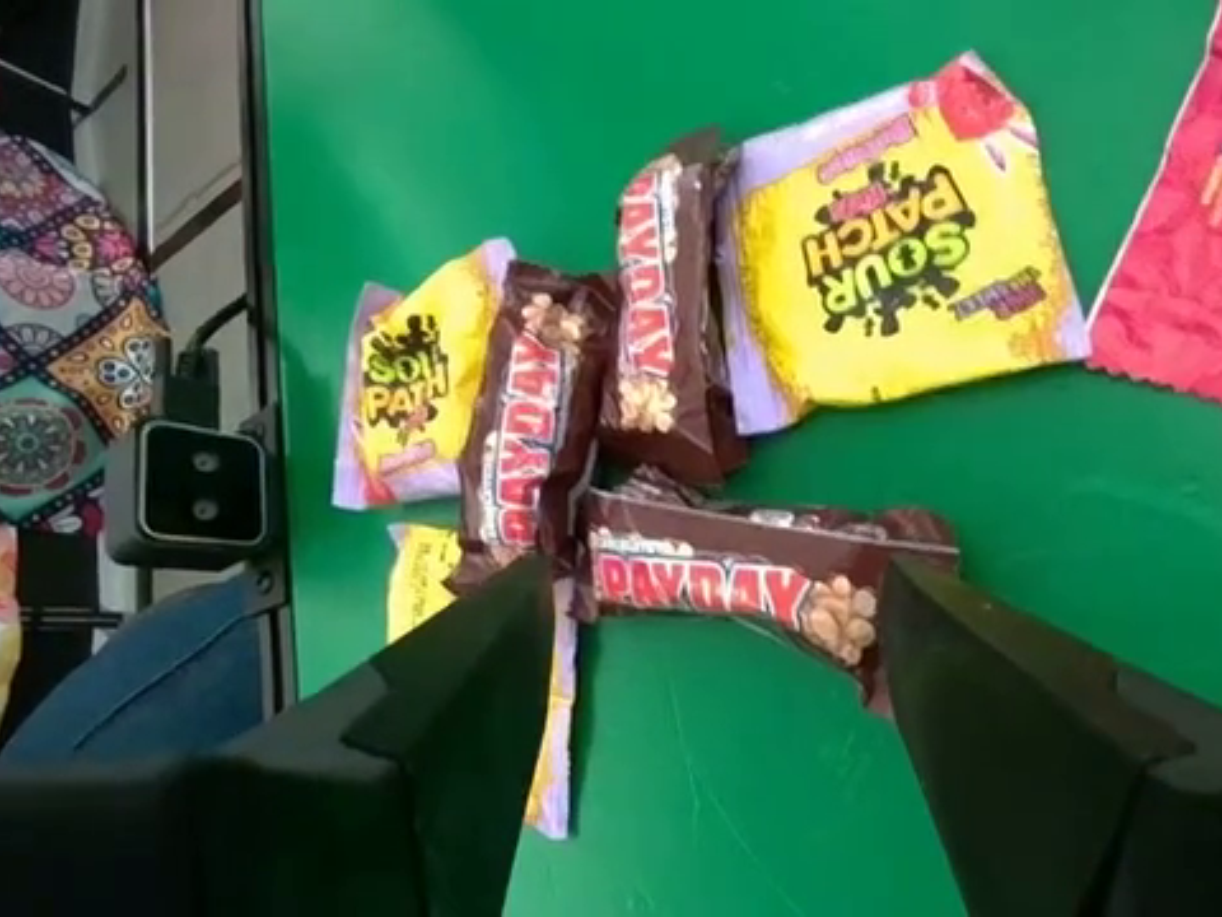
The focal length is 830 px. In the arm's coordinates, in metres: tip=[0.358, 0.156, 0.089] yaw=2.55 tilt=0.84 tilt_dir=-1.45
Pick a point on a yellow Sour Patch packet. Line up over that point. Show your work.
Yellow Sour Patch packet: at (894, 278)
Where the gripper would land: (929, 624)
Offset right in the picture ≈ 0.001 m
Offset up in the picture ≈ 0.078 m
Picture right, in the arm's axes = (cos(yaw), sin(yaw)) = (cos(2.55), sin(2.55)) = (-0.830, 0.558)
Picture up, in the arm's axes = (-sin(yaw), cos(yaw)) = (-0.558, -0.830)
Move = offset right × picture right + offset up × picture up = 0.001 × (-0.830, 0.558) + 0.078 × (-0.558, -0.830) = (-0.044, -0.064) m
Goal = tip + move = (0.358, 0.156) + (-0.044, -0.064) = (0.314, 0.092) m
Distance to move = √((-0.044)² + (-0.064)²) = 0.078 m
Lined up to begin with (within 0.02 m)? 0.078 ≥ 0.02, so no
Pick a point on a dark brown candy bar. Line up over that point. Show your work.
Dark brown candy bar: at (528, 449)
Where the gripper would land: (929, 624)
Offset right in the picture ≈ -0.088 m
Offset up in the picture ≈ 0.045 m
Picture right, in the arm's axes = (cos(yaw), sin(yaw)) = (cos(2.55), sin(2.55)) = (-0.830, 0.558)
Picture up, in the arm's axes = (-sin(yaw), cos(yaw)) = (-0.558, -0.830)
Move = offset right × picture right + offset up × picture up = -0.088 × (-0.830, 0.558) + 0.045 × (-0.558, -0.830) = (0.048, -0.086) m
Goal = tip + move = (0.358, 0.156) + (0.048, -0.086) = (0.406, 0.070) m
Distance to move = √(0.048² + (-0.086)²) = 0.098 m
Lined up to begin with (within 0.02 m)? 0.098 ≥ 0.02, so no
